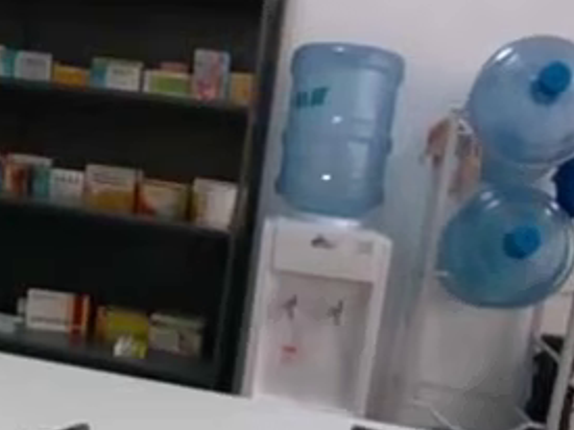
Let me know the depth of the surface at (495, 126).

1.58 meters

depth of the surface at (360, 328)

1.64 meters

Report the depth value at the surface at (487, 339).

1.99 meters

distance from camera to the surface at (326, 389)?

1.66 meters

